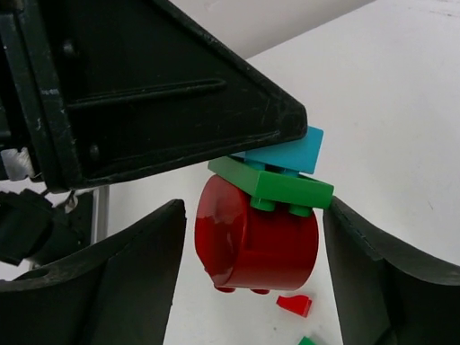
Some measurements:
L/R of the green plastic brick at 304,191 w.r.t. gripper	Right.
